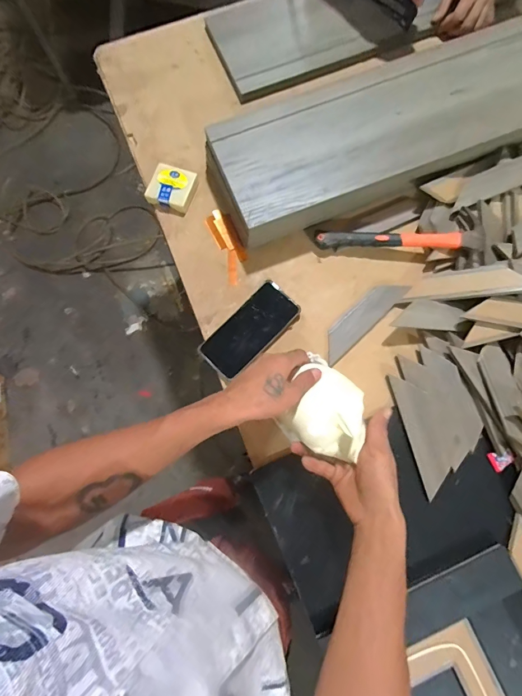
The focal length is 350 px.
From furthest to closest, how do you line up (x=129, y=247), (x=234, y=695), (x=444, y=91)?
1. (x=129, y=247)
2. (x=444, y=91)
3. (x=234, y=695)

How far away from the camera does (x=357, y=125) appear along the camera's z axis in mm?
549

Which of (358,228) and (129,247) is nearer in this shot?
(358,228)

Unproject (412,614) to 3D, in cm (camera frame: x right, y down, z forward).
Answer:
(20.0, 35.2, 46.9)

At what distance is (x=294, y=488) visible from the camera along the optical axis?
0.516 meters

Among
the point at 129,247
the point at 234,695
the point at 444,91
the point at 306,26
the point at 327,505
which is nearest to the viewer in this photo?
the point at 234,695

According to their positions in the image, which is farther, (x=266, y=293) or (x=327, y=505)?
(x=266, y=293)

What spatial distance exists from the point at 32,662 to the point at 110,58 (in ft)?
2.799

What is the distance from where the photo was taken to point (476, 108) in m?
0.548

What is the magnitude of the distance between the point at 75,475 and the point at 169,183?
48.1 cm

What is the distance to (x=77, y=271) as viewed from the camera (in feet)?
4.725

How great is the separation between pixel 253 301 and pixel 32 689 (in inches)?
18.75

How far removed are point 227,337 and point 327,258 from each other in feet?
0.713

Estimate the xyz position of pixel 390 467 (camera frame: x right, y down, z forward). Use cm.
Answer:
(14.2, 13.1, 38.8)

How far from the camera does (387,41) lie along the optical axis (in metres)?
0.666

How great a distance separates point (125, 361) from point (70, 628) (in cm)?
126.4

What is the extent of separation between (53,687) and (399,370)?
0.512 meters

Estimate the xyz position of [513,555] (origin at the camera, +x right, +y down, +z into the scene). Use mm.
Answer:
(348, 285, 489)

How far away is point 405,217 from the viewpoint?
0.603 meters

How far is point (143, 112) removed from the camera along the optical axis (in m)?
0.645

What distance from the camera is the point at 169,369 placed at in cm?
138.5

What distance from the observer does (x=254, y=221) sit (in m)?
0.522
